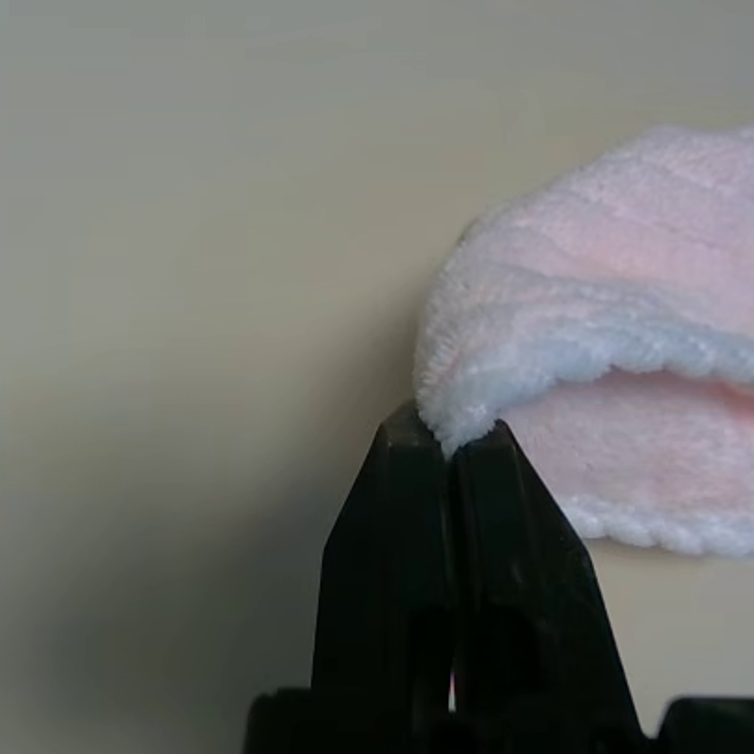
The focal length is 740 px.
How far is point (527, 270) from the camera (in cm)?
11.4
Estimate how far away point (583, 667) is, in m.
0.067
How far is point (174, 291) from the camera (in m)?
0.187
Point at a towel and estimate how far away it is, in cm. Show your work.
Location: (712, 289)
Endpoints: (688, 131), (688, 552)
Size in the image = 552 - 131 = 421 px
Real size ≈ 8.0 cm
Distance from the camera = focal length × real size / size in the image = 740 × 8.0 / 421 = 14.1 cm
